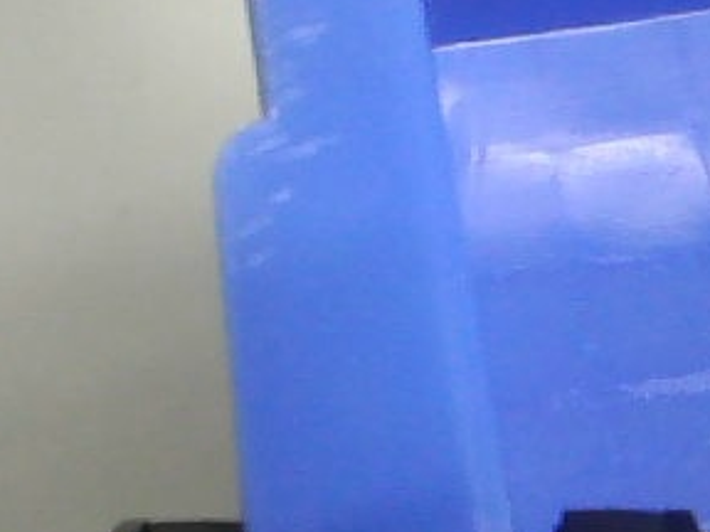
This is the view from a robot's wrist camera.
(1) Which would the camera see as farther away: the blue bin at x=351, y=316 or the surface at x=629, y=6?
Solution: The surface at x=629, y=6
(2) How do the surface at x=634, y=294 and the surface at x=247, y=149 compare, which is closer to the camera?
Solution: The surface at x=247, y=149
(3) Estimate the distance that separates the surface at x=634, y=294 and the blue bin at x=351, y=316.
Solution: Roughly 19cm
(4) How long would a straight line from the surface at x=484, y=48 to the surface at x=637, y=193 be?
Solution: Roughly 5cm
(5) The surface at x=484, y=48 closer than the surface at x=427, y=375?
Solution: No
